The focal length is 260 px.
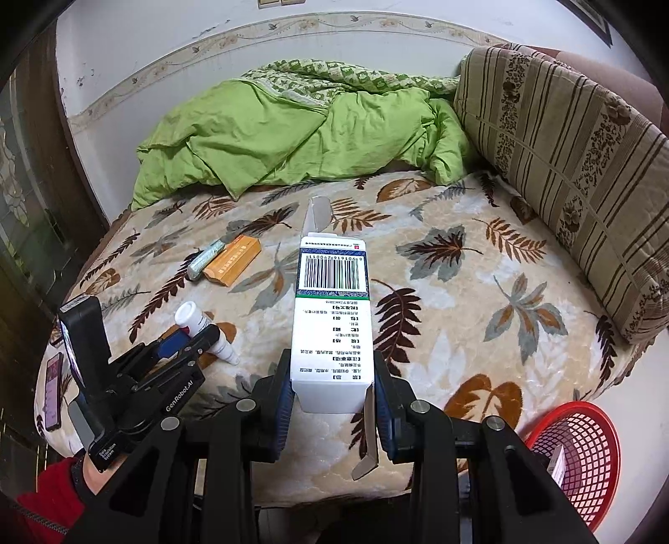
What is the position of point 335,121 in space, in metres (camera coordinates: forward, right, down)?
(0.598, 0.017, -0.457)

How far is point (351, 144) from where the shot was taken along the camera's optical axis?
600 mm

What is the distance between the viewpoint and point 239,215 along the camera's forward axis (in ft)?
1.787

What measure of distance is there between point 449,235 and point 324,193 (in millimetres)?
307

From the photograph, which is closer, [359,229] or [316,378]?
[316,378]

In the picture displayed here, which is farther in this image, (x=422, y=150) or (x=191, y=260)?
(x=422, y=150)

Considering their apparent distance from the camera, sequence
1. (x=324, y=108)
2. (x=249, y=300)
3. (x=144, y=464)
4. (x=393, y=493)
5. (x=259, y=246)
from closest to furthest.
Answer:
1. (x=144, y=464)
2. (x=393, y=493)
3. (x=249, y=300)
4. (x=259, y=246)
5. (x=324, y=108)

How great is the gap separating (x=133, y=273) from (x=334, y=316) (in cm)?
54.5

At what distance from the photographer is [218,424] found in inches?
2.61

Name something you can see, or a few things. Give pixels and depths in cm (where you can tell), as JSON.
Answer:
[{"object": "white medicine box", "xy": [333, 322], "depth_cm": 10.9}, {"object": "red mesh basket", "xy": [575, 456]}, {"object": "phone", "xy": [53, 391]}, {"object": "red sleeve", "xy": [38, 498]}, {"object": "striped cushion", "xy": [565, 168]}]

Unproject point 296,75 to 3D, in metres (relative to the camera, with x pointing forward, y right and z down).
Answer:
(0.619, -0.108, -0.696)

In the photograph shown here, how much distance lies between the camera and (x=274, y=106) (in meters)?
0.563

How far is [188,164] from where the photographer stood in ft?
1.844

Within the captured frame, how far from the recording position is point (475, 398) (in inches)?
8.96

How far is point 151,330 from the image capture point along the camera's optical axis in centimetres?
33.1

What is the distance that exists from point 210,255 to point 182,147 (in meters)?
0.439

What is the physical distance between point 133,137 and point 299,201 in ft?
2.949

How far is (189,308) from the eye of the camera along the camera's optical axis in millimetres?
222
